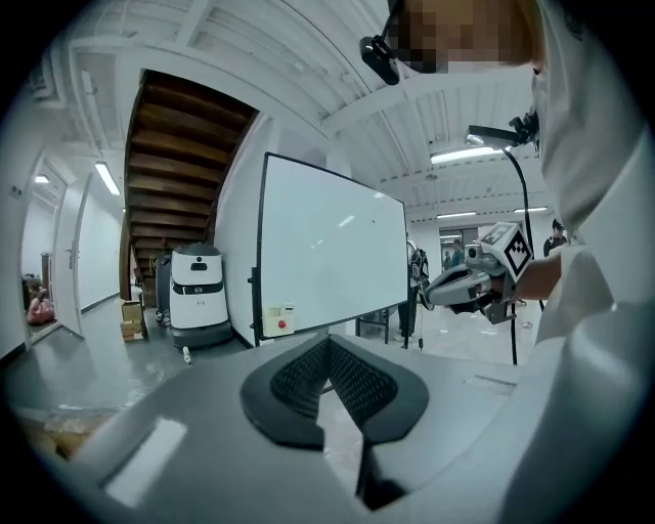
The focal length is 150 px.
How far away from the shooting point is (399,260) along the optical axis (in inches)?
47.43

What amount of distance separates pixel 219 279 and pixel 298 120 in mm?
1903

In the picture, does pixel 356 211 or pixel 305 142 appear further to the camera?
pixel 305 142

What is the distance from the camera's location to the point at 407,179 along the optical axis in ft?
8.68

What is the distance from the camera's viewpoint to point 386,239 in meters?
1.12

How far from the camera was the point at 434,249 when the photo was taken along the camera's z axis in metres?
4.58

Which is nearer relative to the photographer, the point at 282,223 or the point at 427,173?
the point at 282,223

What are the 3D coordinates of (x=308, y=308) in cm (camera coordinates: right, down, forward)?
(-9.1, 24.6, 75.9)

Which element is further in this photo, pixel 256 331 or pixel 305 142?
pixel 305 142

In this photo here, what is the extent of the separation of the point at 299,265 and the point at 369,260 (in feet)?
1.64

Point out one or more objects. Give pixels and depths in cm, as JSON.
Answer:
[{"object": "white robot machine", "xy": [197, 292], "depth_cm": 126.2}, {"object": "eraser", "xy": [290, 307], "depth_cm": 60.2}]

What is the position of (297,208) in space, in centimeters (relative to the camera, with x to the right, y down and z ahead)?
(-14.6, -26.0, 74.7)

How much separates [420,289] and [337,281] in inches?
68.44

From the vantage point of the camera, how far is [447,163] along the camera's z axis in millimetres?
2061

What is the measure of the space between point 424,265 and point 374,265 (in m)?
1.46

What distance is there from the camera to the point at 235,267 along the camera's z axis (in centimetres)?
152.8

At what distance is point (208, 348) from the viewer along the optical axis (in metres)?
1.24

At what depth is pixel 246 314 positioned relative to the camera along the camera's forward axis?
1362mm
